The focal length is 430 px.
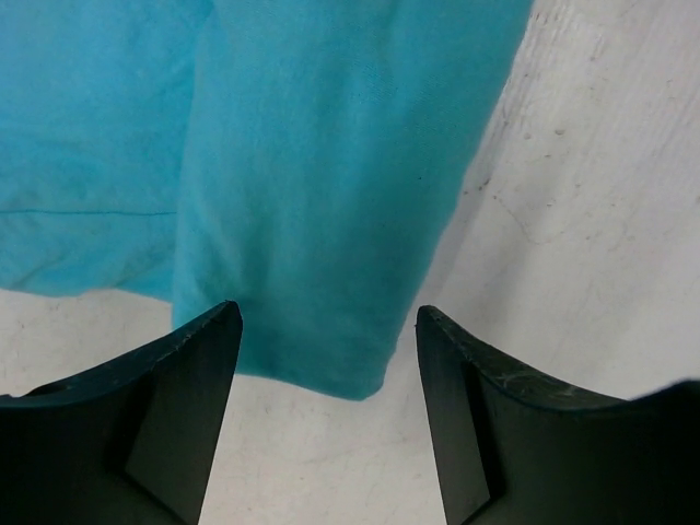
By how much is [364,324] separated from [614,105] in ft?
0.406

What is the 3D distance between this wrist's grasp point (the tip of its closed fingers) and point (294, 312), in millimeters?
11

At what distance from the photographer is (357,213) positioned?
132mm

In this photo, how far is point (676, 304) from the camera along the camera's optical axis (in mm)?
192

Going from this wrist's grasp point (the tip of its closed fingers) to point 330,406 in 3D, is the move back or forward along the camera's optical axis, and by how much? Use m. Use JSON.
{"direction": "forward", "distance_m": 0.081}

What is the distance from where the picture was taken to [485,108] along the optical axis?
0.126 metres

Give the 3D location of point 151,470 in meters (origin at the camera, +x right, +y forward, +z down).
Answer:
(-0.038, 0.084, 0.040)

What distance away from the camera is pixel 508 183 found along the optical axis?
17.4cm

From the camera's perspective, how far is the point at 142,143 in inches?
6.36

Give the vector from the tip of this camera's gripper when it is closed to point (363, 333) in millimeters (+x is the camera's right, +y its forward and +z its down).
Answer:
(13, 7, 7)

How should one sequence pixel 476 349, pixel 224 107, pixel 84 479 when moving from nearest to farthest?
pixel 84 479 → pixel 476 349 → pixel 224 107

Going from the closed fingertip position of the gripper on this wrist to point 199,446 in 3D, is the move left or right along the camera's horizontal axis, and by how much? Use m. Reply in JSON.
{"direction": "left", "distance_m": 0.032}

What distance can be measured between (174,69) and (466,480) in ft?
0.516

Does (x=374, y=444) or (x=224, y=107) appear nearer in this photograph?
(x=224, y=107)

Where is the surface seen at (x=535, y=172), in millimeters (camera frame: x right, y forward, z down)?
(78, 171, -38)

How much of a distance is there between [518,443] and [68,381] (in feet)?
0.270

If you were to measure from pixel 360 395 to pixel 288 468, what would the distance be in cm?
11.2

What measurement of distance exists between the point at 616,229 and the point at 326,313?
0.420 feet

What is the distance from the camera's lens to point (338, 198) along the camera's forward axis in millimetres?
129

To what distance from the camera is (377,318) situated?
0.154 metres

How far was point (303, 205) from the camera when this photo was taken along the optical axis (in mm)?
130

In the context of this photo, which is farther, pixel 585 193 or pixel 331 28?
pixel 585 193

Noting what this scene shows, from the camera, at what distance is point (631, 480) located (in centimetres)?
4.3

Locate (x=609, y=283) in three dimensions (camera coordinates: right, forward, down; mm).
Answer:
(119, 190, 8)

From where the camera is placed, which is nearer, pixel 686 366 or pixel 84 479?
pixel 84 479

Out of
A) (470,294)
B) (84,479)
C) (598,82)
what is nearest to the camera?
(84,479)

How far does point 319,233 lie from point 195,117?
0.167 feet
